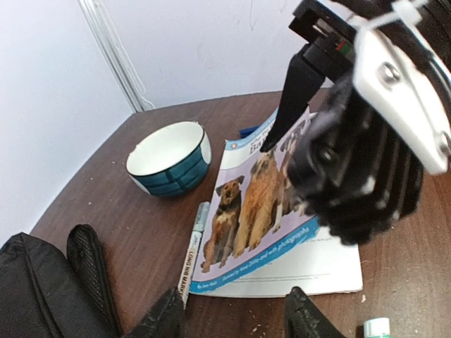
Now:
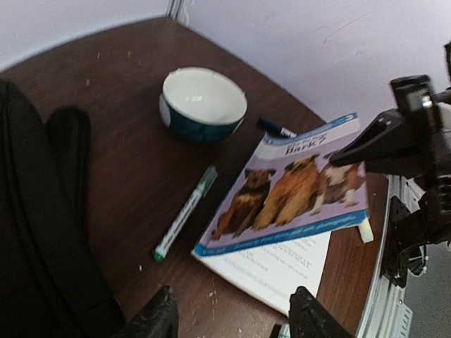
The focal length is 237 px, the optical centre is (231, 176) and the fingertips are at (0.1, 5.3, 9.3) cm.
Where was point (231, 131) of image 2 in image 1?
[202, 160]
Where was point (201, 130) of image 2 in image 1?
[170, 177]
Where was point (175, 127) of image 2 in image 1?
[152, 190]
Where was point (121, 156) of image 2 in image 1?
[130, 242]
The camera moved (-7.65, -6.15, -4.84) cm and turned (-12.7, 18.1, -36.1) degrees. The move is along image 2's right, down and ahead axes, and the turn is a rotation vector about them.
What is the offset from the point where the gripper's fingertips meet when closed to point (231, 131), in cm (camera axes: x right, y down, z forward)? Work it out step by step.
In image 1: (202, 160)
Lens distortion: small
With the camera's turn undone = (202, 160) rotated by (12.7, -18.1, 36.1) degrees = (157, 64)
Shift in x = 157 - 231 = -74 px
Pixels from centre = 157 - 231 = -74 px
Depth = (focal length * move right - pixels from centre * move ahead) / shift = (237 * (-7.65) - (-74) * (-4.84)) / (-74) = (-1813.05 - 358.16) / (-74) = -2171.21 / (-74) = 29.3 cm
Right of the camera = (x - centre x) * depth / focal length = (231 - 231) * 29.3 / 237 = 0.0 cm
Down from the camera = (y - centre y) * depth / focal length = (131 - 176) * 29.3 / 237 = -5.6 cm
Offset = (right, down, depth) - fingertips = (0.0, -5.6, 29.3) - (0.1, 5.3, 9.3) = (-0.1, -10.9, 20.0) cm
Between the fingers? no
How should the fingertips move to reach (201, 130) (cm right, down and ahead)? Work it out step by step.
In image 1: (170, 177)
Lens distortion: small
With the camera's turn undone = (170, 177) rotated by (12.7, -18.1, 36.1) degrees = (112, 54)
Shift in x = 112 - 201 = -89 px
Pixels from centre = 112 - 231 = -119 px
Depth = (focal length * move right - pixels from centre * move ahead) / shift = (237 * (-7.65) - (-119) * (-4.84)) / (-89) = (-1813.05 - 575.96) / (-89) = -2389.01 / (-89) = 26.8 cm
Right of the camera = (x - centre x) * depth / focal length = (201 - 231) * 26.8 / 237 = -3.4 cm
Down from the camera = (y - centre y) * depth / focal length = (130 - 176) * 26.8 / 237 = -5.2 cm
Offset = (right, down, depth) - fingertips = (-3.4, -5.2, 26.8) - (0.1, 5.3, 9.3) = (-3.5, -10.5, 17.5) cm
Between the fingers? no
